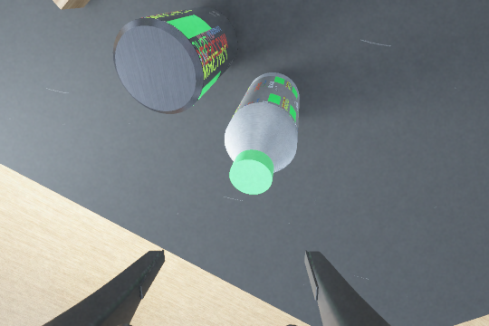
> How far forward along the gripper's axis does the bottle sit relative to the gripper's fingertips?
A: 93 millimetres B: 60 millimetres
A
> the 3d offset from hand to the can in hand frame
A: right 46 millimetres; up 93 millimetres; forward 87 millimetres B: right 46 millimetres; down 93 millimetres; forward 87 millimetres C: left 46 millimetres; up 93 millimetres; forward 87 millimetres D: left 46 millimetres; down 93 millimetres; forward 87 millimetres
C
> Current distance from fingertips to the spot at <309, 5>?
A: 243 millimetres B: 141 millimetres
A
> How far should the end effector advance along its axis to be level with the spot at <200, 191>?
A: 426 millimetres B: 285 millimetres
B
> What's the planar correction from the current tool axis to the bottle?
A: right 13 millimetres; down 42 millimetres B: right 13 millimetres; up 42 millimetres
B
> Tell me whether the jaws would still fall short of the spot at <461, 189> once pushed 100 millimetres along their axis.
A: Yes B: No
A
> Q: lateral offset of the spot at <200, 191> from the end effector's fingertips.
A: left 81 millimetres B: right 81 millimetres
A
